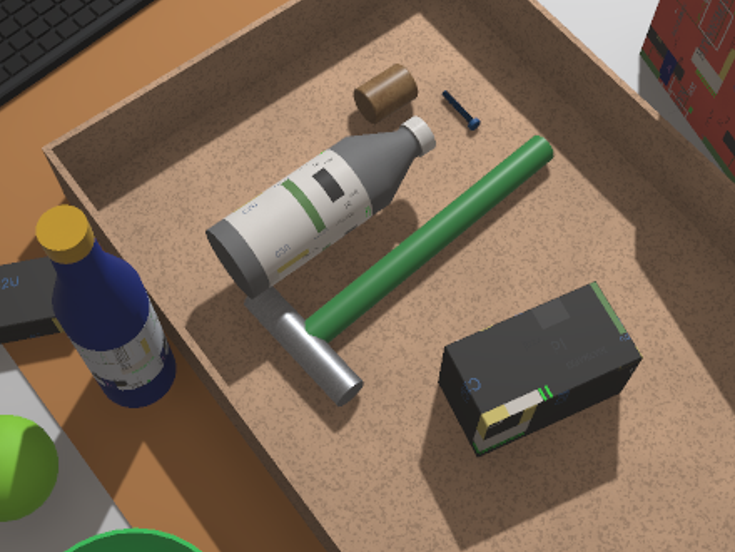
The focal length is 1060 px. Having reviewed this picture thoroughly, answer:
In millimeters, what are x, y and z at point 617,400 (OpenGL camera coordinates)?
(188, -94, -807)

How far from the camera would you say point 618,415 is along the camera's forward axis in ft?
2.631

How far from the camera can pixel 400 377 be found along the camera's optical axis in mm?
815

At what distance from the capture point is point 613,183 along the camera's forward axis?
891 mm

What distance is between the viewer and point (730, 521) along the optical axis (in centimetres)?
76.8

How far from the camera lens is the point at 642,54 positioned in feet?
3.119

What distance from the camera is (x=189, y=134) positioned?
0.911m

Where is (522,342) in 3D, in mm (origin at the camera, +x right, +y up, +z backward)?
(108, -46, -748)

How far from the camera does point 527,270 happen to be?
855mm

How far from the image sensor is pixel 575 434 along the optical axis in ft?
2.610

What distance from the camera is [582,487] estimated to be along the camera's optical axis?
2.552 ft
